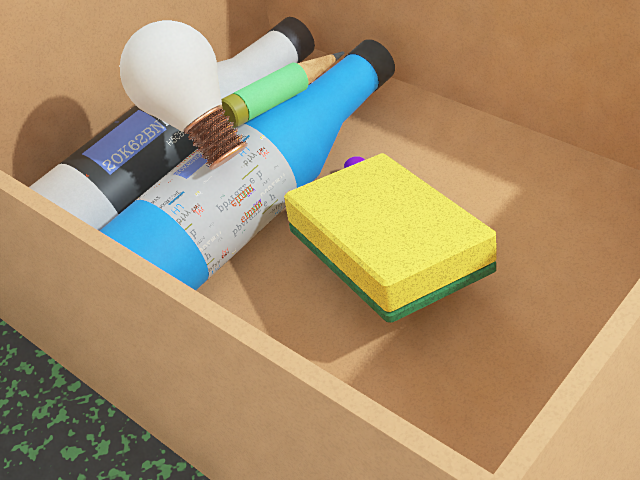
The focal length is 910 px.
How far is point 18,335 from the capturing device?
528 millimetres

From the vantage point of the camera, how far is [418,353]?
47.2 centimetres

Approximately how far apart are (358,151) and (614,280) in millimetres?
184

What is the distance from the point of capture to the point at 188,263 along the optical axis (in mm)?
488

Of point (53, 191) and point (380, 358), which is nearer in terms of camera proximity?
point (380, 358)

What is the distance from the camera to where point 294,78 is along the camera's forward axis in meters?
0.528

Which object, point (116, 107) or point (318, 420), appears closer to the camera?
point (318, 420)

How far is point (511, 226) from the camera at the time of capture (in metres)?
0.521

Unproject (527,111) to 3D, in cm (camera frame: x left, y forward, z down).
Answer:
(-12.9, 56.5, -8.0)

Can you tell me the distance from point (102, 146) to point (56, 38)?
0.074 meters

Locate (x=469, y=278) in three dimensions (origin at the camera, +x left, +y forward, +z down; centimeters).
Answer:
(-7.5, 45.7, 1.9)

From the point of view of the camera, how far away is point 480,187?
0.546m

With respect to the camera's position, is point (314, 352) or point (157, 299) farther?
point (314, 352)

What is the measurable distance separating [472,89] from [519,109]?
0.035 metres

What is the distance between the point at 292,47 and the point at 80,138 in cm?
15.2

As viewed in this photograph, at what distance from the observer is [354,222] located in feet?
1.550

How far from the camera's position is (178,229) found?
1.594 feet
